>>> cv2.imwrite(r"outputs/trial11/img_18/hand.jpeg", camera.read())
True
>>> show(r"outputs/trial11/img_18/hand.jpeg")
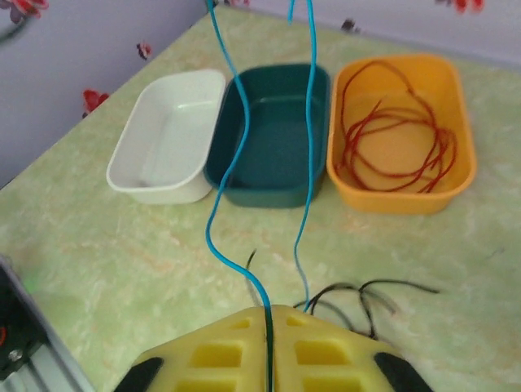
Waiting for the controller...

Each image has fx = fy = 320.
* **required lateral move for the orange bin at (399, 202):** right
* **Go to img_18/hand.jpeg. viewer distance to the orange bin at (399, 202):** 36.0 centimeters
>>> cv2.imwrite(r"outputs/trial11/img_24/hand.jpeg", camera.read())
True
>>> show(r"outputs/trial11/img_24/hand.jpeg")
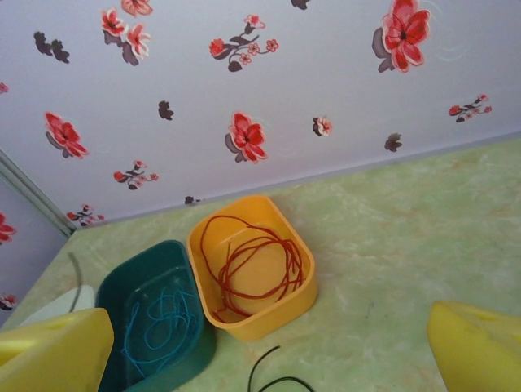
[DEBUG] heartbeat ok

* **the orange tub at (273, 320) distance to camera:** 41.0 centimeters
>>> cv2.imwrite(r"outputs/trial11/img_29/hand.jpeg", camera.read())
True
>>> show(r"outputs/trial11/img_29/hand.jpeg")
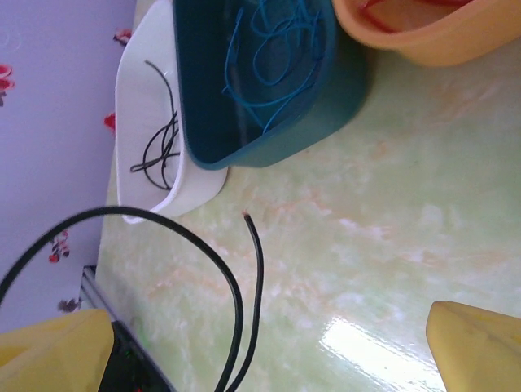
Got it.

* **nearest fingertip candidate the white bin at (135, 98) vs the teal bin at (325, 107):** the teal bin
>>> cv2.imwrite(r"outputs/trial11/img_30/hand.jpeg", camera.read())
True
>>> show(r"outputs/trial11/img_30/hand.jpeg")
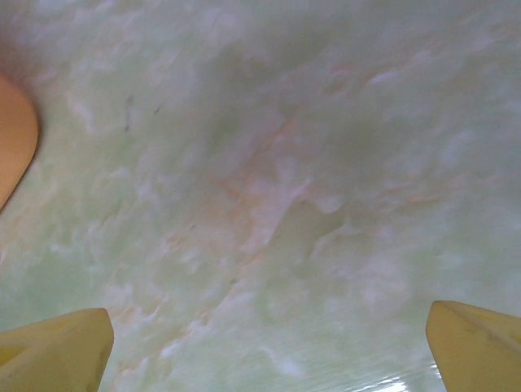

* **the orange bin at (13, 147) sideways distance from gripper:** 16.9 centimeters to the left
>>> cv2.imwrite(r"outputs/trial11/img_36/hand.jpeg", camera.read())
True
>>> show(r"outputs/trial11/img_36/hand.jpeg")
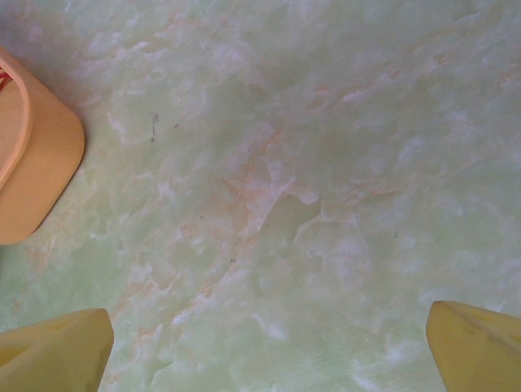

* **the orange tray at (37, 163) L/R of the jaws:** left
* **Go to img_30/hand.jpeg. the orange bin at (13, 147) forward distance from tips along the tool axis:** 13.5 centimeters
